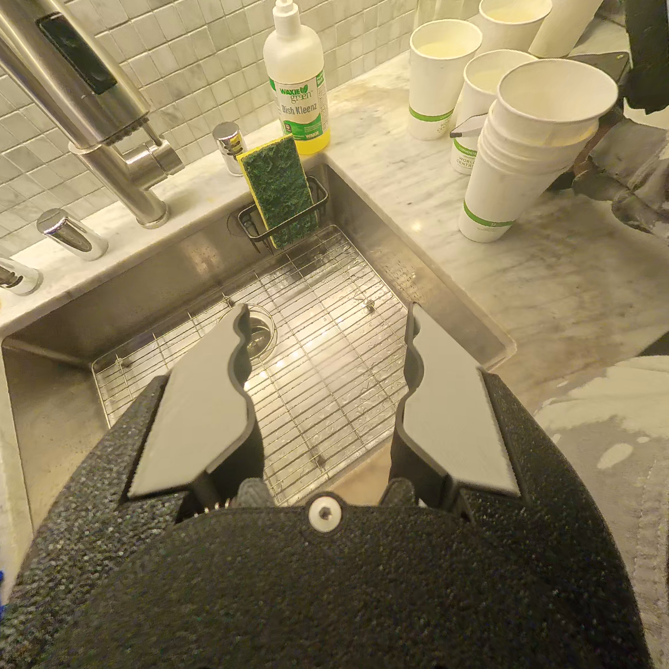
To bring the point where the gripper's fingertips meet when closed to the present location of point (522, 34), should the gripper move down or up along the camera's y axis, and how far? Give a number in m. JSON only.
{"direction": "up", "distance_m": 0.380}

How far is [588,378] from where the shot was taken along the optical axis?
300mm

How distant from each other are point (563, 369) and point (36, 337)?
731 millimetres

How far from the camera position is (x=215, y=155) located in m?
0.485

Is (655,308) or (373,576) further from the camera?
(655,308)

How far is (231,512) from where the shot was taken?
2.05 inches

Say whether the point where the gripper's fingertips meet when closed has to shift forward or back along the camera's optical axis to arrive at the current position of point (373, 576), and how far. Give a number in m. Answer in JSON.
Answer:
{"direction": "back", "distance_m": 0.108}

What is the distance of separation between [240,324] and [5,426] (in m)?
0.454

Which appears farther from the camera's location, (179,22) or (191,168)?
(191,168)

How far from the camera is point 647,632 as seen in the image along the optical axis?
8.5 cm

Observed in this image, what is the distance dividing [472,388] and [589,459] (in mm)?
108

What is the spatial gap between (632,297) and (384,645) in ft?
1.504

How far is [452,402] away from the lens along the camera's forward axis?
0.080 metres

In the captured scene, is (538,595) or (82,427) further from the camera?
(82,427)

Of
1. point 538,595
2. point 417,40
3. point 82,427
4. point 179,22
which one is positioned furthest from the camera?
point 82,427

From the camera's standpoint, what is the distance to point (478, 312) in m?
0.351

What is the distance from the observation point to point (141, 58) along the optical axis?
1.173ft

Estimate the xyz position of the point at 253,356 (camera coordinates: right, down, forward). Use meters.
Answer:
(-0.155, 0.042, 0.538)

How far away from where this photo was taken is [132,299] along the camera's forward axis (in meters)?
0.485

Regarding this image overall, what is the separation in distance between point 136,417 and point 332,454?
0.423 meters

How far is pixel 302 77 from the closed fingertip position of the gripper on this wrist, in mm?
389

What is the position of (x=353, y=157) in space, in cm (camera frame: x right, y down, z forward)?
(3.0, -28.6, 45.4)

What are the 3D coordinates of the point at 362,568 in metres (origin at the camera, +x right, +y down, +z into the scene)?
(0.004, 0.038, 0.045)

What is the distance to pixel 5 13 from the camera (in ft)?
0.438

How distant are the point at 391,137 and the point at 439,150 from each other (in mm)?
82

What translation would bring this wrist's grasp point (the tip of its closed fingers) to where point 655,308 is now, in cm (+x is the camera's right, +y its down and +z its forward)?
(37.0, -1.6, 17.0)

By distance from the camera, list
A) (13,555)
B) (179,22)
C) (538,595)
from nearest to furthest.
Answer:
1. (538,595)
2. (13,555)
3. (179,22)
